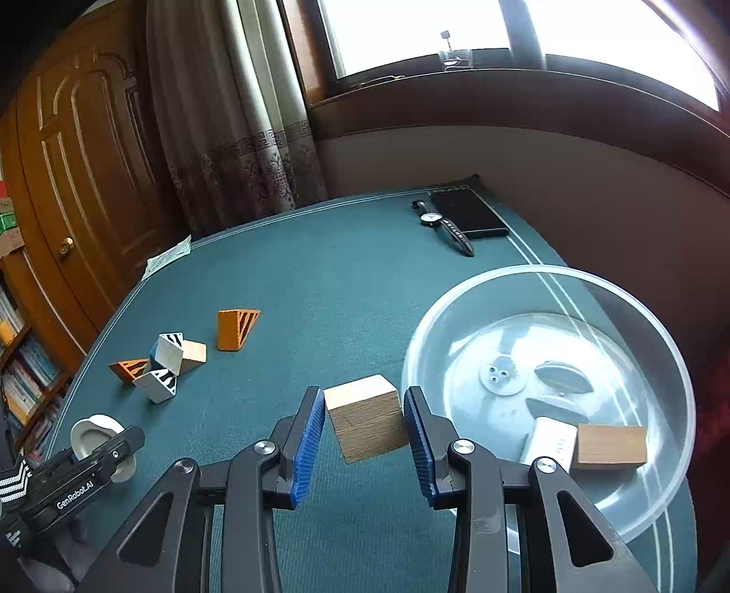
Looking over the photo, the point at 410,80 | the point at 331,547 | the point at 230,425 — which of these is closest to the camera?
the point at 331,547

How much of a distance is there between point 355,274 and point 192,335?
214 mm

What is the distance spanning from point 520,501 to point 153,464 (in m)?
0.273

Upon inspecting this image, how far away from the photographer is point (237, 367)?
24.4cm

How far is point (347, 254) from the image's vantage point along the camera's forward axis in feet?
1.152

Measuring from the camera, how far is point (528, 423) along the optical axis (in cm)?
15.2

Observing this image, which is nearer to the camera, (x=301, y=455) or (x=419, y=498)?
(x=301, y=455)

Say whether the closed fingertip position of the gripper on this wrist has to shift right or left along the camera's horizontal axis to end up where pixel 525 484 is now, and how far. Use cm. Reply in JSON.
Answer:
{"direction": "right", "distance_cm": 4.4}

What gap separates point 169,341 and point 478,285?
0.297 meters

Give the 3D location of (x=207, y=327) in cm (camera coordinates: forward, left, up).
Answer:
(30.2, 19.3, -0.8)

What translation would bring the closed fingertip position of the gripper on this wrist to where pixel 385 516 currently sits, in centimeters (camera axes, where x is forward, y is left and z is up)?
(0.4, -1.0, -7.6)

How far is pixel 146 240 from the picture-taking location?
857 mm

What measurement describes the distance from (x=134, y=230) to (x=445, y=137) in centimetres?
115.2

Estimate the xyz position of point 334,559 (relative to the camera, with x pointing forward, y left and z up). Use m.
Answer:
(0.117, 0.019, -0.136)

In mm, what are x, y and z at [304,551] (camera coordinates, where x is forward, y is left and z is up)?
(122, 37, -137)

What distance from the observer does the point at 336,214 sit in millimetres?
459

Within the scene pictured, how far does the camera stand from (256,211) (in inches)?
29.76

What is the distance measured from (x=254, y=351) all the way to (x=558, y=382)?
0.265m

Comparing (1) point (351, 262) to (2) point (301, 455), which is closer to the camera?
(2) point (301, 455)

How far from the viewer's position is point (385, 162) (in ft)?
1.912

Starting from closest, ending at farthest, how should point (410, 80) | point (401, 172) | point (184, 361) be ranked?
point (184, 361), point (410, 80), point (401, 172)

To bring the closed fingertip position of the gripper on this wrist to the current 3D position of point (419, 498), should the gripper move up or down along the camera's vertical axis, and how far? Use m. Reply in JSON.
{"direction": "down", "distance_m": 0.066}

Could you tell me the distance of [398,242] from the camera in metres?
0.349

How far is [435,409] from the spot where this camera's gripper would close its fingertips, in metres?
0.060

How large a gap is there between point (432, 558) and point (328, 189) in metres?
0.838

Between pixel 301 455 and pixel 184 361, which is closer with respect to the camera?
pixel 301 455

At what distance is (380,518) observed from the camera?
5.23 inches
